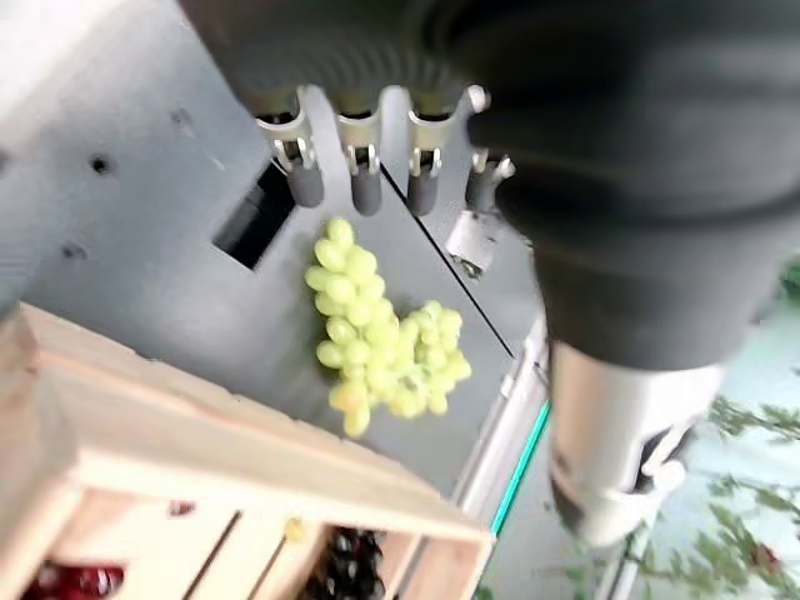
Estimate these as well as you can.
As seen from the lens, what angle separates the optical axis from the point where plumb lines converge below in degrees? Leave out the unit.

50

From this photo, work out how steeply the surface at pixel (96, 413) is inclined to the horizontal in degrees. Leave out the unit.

86

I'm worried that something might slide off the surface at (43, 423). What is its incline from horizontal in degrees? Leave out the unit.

89

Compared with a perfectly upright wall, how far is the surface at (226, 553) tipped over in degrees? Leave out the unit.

89

